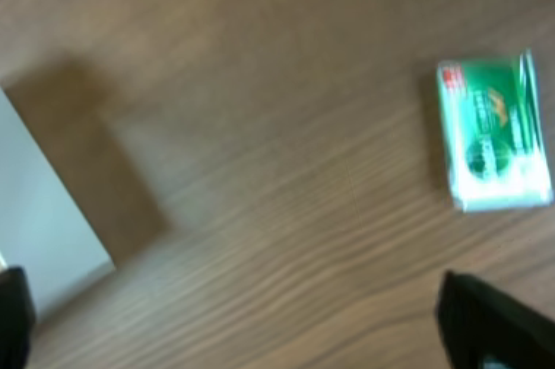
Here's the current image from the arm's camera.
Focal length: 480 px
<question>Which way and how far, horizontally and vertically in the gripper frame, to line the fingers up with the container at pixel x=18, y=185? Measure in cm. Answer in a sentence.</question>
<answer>The alignment correction needed for the container at pixel x=18, y=185 in gripper coordinates is 16.9 centimeters to the left and 11.8 centimeters down.</answer>
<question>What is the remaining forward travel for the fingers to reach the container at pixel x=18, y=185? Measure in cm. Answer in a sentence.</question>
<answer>The gripper's remaining advance to be level with the container at pixel x=18, y=185 is 22.2 centimeters.</answer>
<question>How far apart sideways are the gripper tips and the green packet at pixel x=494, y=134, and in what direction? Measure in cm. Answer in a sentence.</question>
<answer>Compared with the fingertips, the green packet at pixel x=494, y=134 sits off to the side by 15.5 centimeters to the right.</answer>
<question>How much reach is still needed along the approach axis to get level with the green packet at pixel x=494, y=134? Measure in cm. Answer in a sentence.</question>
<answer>Looking down the gripper's axis, the fingertips are behind the green packet at pixel x=494, y=134 by 19.6 centimeters.</answer>
